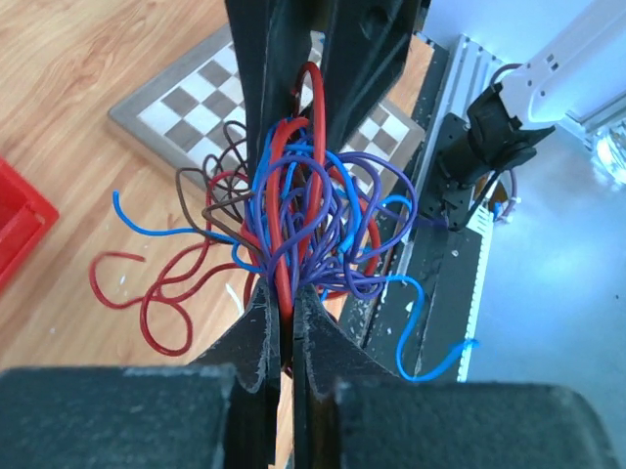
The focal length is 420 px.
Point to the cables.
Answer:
(309, 215)

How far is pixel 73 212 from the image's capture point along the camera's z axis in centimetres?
38.5

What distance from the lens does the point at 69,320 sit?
0.35m

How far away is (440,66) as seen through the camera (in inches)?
28.91

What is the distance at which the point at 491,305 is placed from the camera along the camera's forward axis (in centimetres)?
54.9

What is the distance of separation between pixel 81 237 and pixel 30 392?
1.304 ft

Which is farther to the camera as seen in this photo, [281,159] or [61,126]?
[61,126]

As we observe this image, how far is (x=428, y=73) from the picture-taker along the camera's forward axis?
27.89 inches

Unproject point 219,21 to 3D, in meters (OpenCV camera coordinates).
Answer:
(-0.123, -0.279, 0.549)

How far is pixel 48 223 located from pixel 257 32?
295 millimetres

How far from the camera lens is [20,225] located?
323mm

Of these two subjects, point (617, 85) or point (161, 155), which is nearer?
point (161, 155)

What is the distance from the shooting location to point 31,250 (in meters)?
0.36

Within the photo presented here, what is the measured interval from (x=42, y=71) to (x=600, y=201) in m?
0.84

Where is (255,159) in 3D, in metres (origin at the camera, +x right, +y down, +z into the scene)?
(-0.022, -0.029, 0.161)

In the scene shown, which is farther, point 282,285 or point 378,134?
point 378,134

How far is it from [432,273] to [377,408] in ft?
1.70

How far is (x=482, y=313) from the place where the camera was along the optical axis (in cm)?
53.9
